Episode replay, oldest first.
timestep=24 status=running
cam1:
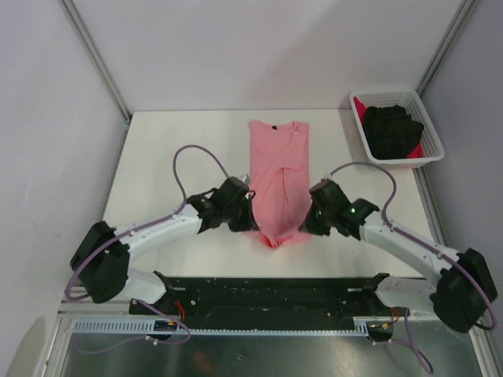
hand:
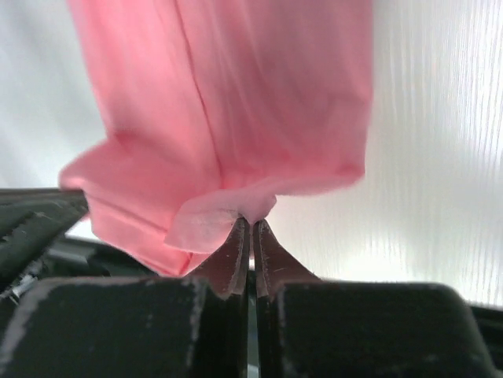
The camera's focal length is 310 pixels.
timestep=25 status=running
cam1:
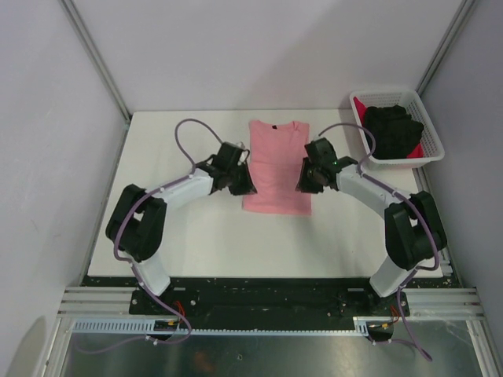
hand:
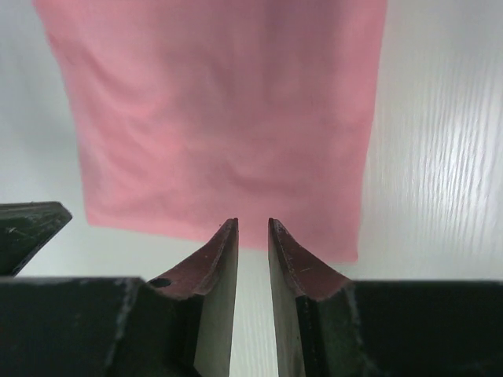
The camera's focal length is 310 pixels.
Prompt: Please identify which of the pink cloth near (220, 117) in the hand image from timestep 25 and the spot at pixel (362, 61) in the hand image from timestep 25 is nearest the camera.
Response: The spot at pixel (362, 61) in the hand image from timestep 25.

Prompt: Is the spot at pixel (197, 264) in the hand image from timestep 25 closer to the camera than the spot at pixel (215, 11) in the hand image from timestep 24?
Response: Yes.

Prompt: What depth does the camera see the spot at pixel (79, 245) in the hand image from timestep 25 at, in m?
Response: 0.334 m.

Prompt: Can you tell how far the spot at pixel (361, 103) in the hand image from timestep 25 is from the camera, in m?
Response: 0.187 m.

